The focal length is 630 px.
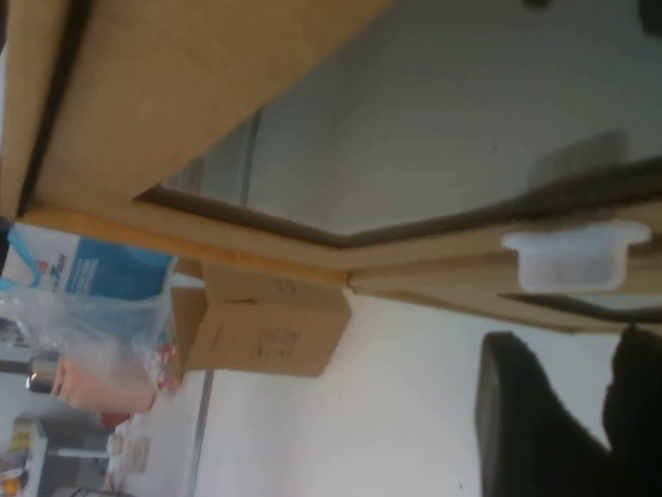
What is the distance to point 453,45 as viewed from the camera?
0.094 m

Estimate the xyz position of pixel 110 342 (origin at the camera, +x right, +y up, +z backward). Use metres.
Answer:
(-0.360, -0.153, -1.033)

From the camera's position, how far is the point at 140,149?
13.2 cm

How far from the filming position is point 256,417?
0.721 meters

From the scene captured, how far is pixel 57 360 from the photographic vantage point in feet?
3.562

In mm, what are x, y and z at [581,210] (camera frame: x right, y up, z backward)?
(56, 9, -143)

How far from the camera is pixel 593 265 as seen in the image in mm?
142

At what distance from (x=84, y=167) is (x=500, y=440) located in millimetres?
118

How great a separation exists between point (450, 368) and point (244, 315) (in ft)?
0.567

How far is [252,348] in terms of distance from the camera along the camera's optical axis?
1.766 feet

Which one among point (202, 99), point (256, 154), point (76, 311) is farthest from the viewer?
point (76, 311)

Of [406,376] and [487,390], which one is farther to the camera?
[406,376]

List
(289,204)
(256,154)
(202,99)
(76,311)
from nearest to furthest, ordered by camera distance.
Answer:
1. (202,99)
2. (256,154)
3. (289,204)
4. (76,311)

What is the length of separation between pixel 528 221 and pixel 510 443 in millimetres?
90

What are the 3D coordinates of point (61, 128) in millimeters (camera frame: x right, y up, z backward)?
(-55, 24, -129)

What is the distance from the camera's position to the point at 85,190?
0.176 metres

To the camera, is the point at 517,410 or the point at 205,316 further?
the point at 205,316

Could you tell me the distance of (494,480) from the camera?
7.1 cm

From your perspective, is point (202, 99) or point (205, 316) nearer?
point (202, 99)

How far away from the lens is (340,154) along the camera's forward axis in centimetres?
14.0

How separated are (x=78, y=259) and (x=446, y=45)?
1162 millimetres

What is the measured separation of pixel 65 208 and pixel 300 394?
463 mm

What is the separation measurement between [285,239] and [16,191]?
84 millimetres
